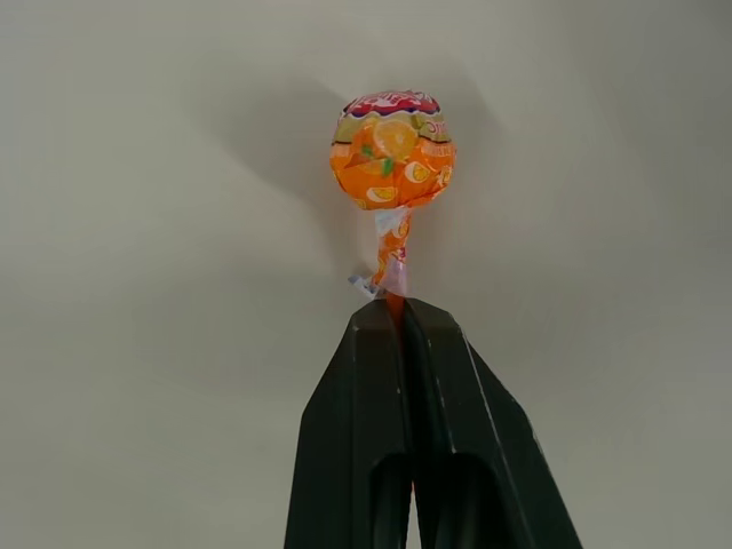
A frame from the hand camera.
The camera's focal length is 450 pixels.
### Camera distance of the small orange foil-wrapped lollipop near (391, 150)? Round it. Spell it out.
nine centimetres

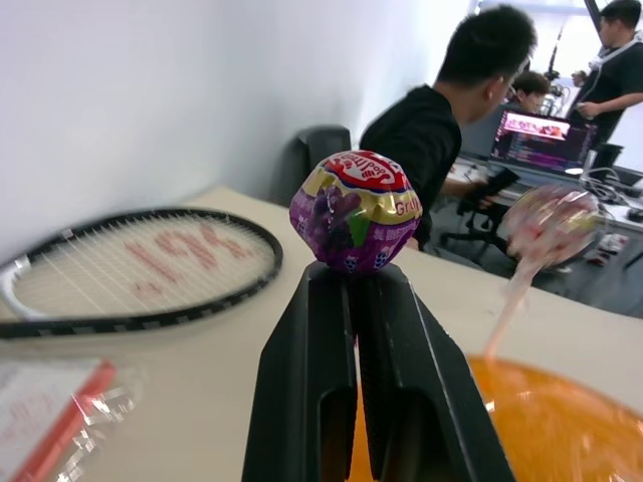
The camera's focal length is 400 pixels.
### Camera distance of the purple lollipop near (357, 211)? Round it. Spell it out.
eight centimetres

